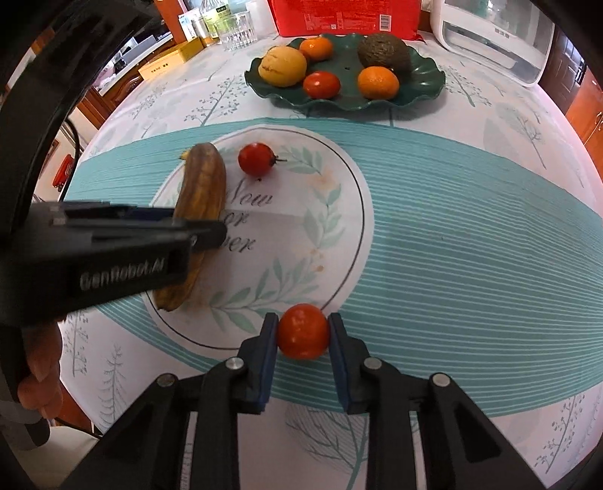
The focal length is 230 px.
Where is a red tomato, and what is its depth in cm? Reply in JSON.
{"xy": [302, 334], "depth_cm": 10.7}
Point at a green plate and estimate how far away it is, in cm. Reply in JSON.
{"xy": [426, 84], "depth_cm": 17.0}
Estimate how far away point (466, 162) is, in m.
0.152
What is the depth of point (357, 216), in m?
0.151
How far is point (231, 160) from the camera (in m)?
0.187
